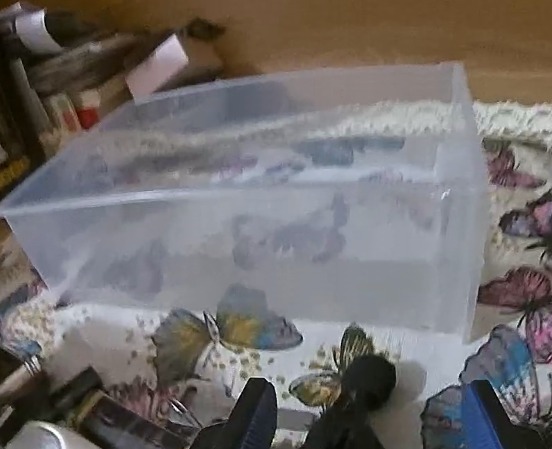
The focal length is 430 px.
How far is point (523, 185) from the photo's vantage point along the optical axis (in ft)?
0.802

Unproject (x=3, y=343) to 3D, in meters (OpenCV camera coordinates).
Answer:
(-0.186, 0.068, 0.235)

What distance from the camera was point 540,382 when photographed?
135mm

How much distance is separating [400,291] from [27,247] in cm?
21.2

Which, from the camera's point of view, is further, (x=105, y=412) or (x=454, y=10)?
(x=454, y=10)

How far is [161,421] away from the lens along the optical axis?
6.47 inches

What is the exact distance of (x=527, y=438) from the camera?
0.069 metres

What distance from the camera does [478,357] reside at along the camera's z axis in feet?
0.506

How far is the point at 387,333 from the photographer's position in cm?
17.7

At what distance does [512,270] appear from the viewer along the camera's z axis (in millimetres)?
188

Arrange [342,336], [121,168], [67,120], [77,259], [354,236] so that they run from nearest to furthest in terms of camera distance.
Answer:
1. [354,236]
2. [342,336]
3. [77,259]
4. [121,168]
5. [67,120]

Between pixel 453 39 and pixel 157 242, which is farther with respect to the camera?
pixel 453 39

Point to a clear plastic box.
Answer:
[265,215]

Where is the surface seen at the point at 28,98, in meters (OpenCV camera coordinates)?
(-0.255, -0.133, 0.370)

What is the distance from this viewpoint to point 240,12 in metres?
0.402

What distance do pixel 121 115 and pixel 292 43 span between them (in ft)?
0.609

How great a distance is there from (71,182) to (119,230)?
11.3 centimetres

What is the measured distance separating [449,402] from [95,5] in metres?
0.531
